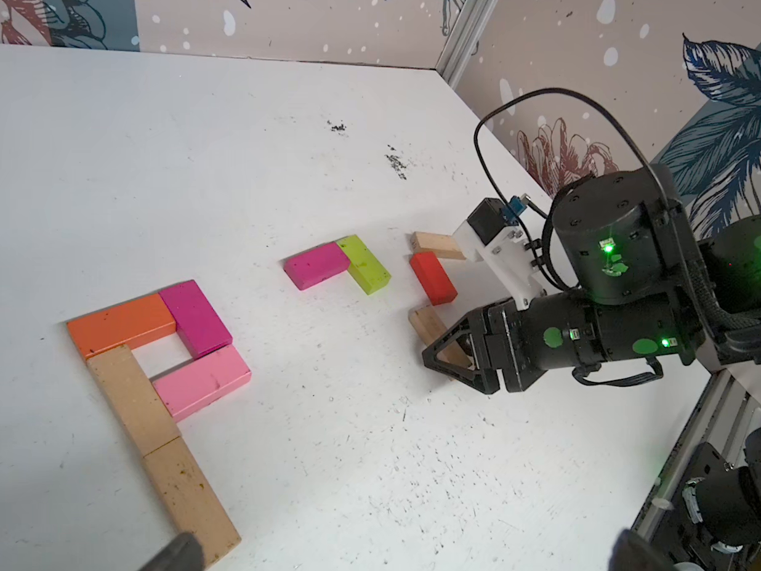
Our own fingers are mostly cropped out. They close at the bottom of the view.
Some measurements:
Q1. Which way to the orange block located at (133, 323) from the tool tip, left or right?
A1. left

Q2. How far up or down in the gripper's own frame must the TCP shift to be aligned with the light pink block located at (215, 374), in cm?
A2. 8.6 cm down

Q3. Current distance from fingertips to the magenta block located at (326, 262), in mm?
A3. 338 mm

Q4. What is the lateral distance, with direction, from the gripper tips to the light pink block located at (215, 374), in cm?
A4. 13.8 cm left

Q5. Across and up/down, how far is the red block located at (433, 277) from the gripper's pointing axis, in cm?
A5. 3.3 cm right / 8.8 cm down

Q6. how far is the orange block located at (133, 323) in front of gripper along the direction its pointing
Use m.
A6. 0.202 m

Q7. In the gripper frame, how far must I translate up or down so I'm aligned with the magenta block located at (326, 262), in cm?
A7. 5.4 cm down

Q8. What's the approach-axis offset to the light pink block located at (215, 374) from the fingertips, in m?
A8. 0.190 m

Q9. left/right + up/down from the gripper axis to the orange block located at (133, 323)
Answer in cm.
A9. 19.5 cm left / 5.3 cm down

